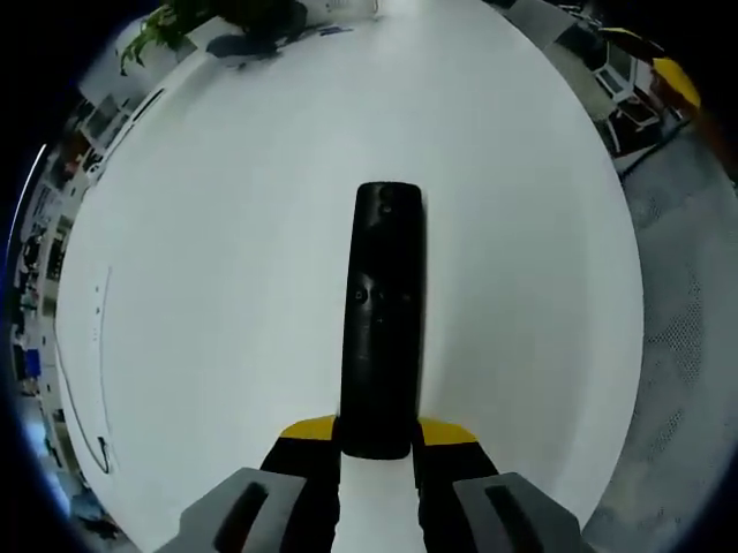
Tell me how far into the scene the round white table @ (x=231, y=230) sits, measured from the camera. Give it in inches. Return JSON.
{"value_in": 5.9}
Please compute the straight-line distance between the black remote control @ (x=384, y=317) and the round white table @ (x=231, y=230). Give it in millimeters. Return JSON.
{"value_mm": 128}
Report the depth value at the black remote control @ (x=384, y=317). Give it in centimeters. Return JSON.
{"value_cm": 12.2}
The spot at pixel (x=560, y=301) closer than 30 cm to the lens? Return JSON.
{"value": true}
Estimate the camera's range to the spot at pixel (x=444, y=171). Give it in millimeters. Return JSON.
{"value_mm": 148}
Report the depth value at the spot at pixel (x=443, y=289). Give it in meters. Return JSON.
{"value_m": 0.136}
